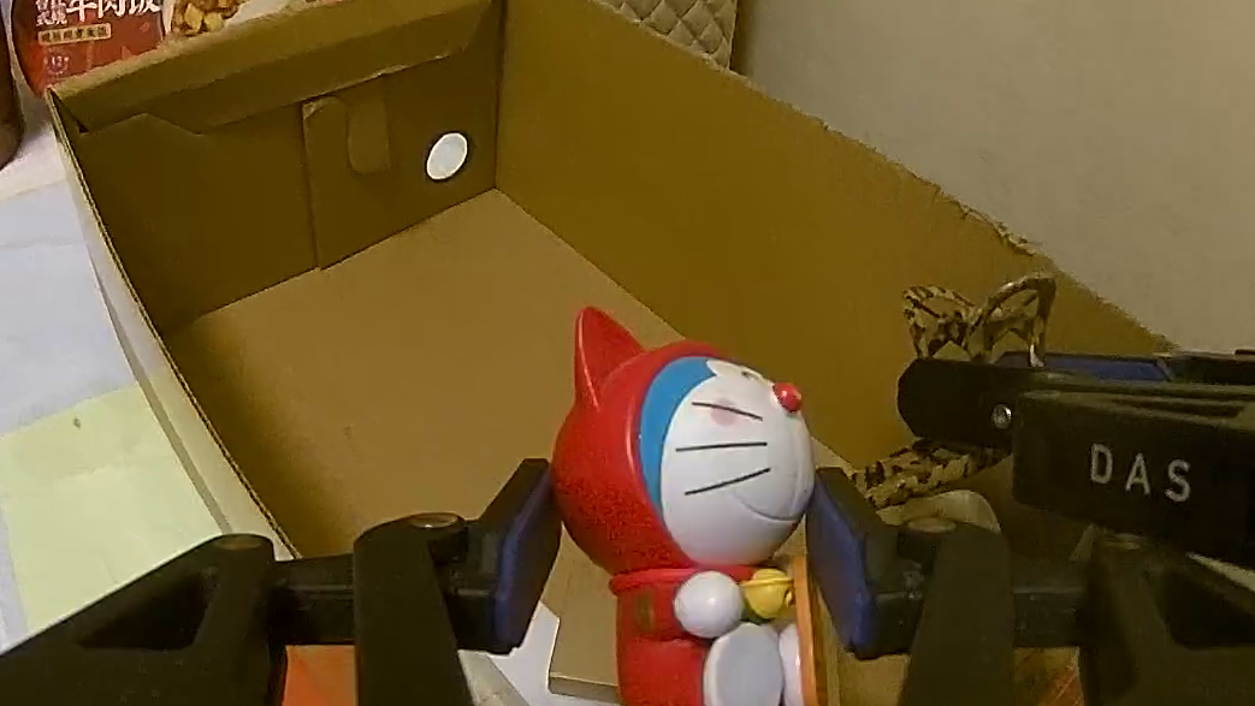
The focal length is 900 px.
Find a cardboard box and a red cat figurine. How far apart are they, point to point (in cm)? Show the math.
Cardboard box: pixel (345, 333), depth ≈ 36.5 cm
Red cat figurine: pixel (680, 469), depth ≈ 13.0 cm
Difference across the image ≈ 14.6 cm
Depth difference = 36.5 - 13.0 = 23.5 cm
Total distance = sqrt(difference across the image^2 + depth difference^2) = sqrt(14.6^2 + 23.5^2) = 27.7 cm
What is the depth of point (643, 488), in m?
0.130
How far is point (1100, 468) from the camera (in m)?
0.134
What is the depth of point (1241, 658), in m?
0.062
